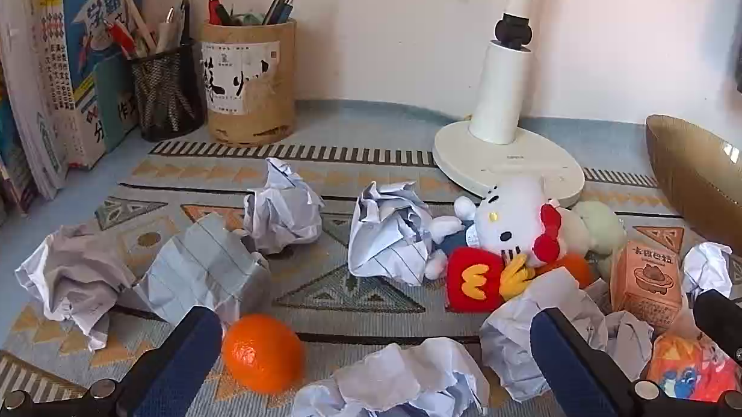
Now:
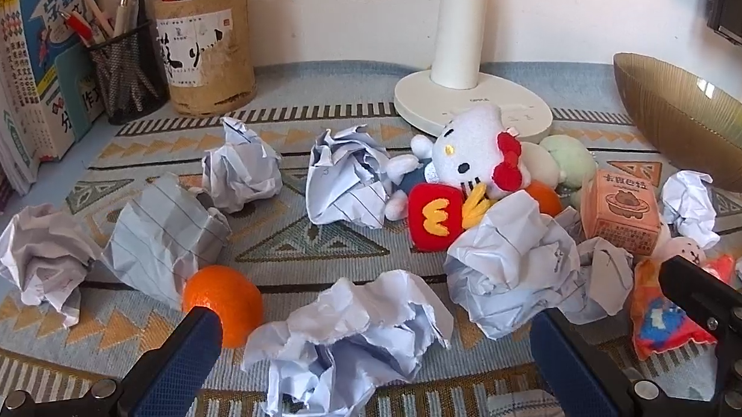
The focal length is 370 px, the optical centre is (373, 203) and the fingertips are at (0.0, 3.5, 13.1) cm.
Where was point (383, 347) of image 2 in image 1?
[422, 409]
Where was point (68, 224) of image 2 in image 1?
[103, 248]
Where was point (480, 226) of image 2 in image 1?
[521, 299]
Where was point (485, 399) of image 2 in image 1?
out of view
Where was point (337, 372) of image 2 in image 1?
out of view
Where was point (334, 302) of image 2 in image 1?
[384, 367]
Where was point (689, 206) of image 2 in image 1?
[709, 277]
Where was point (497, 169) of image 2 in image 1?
[537, 240]
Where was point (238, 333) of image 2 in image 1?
[279, 382]
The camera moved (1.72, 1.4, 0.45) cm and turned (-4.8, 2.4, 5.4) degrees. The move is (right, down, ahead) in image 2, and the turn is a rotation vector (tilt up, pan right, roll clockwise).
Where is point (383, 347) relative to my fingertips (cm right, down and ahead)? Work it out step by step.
Match in image 1: (422, 409)
Lens distortion: too large to triangulate
Depth ≈ 12.8 cm
Right of the camera ≈ 0.4 cm
Down from the camera ≈ 5.3 cm
Offset = (right, down, depth) − fingertips = (0.4, 5.3, 12.8) − (0.0, 3.5, 13.1) = (0.4, 1.8, -0.3) cm
Between the fingers? maybe
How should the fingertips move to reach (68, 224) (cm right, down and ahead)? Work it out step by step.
Match in image 1: (103, 248)
Lens distortion: too large to triangulate
Depth ≈ 15.3 cm
Right of the camera ≈ -16.9 cm
Down from the camera ≈ 1.2 cm
Offset = (right, down, depth) − fingertips = (-16.9, 1.2, 15.3) − (0.0, 3.5, 13.1) = (-16.9, -2.3, 2.2) cm
Between the fingers? no
